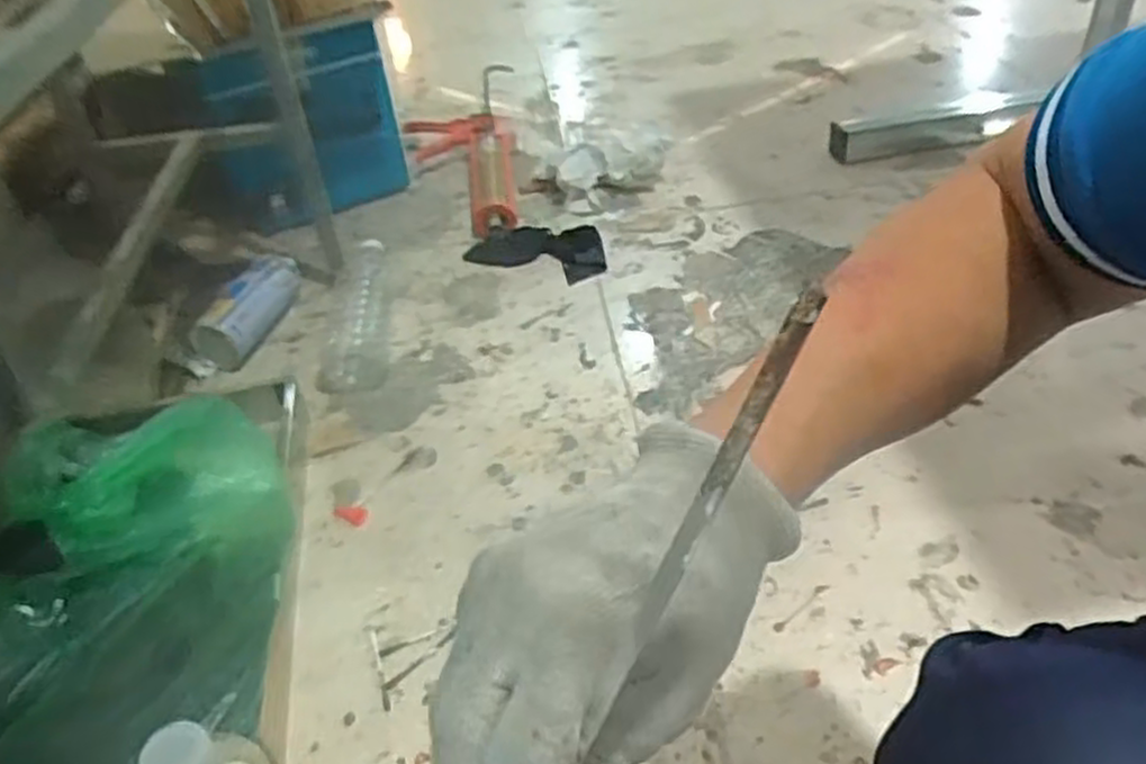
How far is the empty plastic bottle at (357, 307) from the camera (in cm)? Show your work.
Endpoints: (373, 239), (349, 393)
Physical size ≈ 19.1 cm
Apparent size = √((373 - 349)² + (393 - 239)²) = 156 px
Focal length ≈ 870 px
Depth = focal length · physical size / apparent size = 870 · 19.1 / 156 = 106.5 cm
